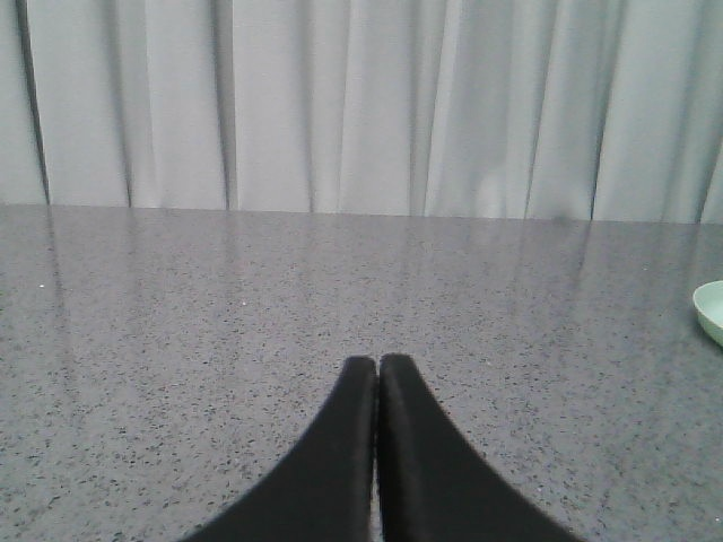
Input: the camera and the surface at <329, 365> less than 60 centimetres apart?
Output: Yes
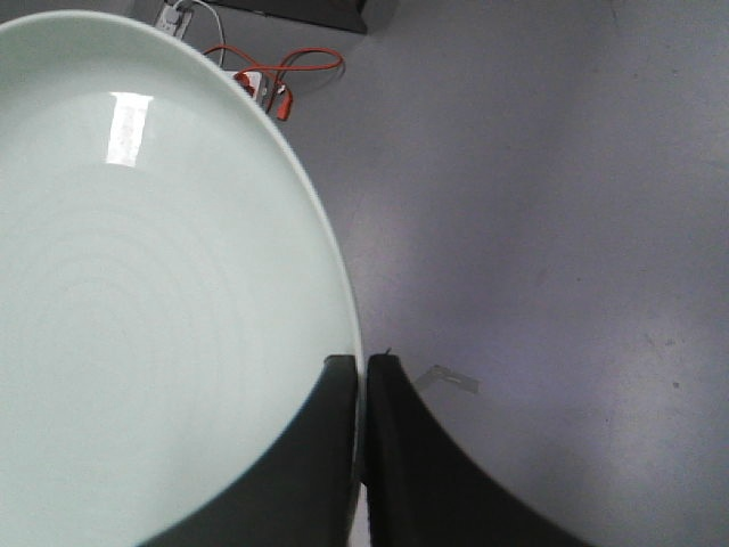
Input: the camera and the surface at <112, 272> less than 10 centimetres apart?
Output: No
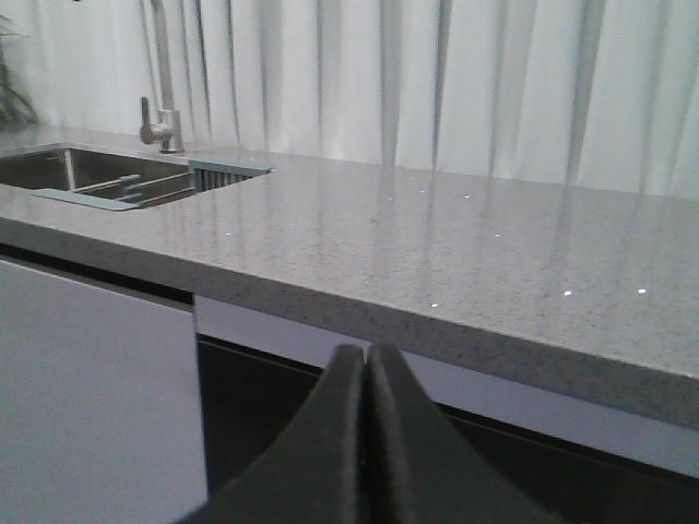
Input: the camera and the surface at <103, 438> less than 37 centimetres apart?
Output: No
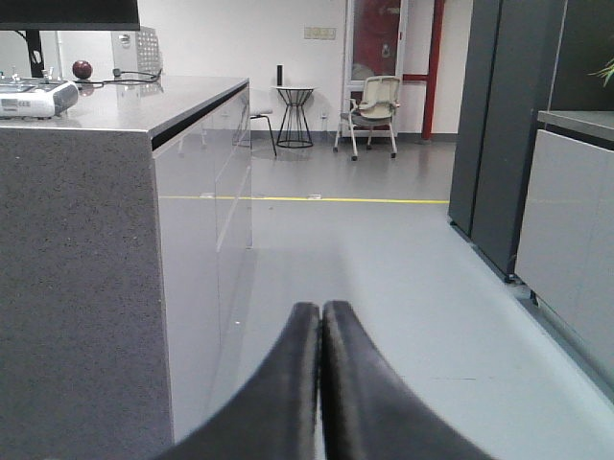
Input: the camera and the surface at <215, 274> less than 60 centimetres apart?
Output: No
